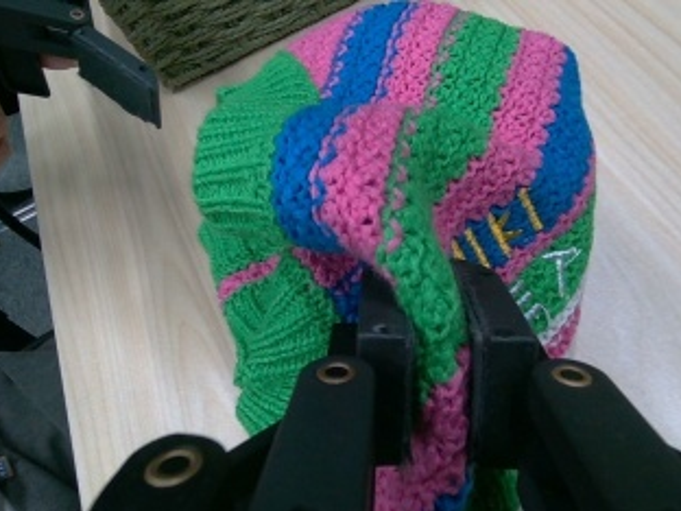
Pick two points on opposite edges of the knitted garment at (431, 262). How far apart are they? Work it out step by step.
Actual size ≈ 10.7 cm
Opposite edges: (210, 262), (588, 262)
Size in the image = 588 - 210 = 378 px
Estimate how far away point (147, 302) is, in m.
0.250
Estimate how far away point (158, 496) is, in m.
0.051
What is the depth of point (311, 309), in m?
0.117
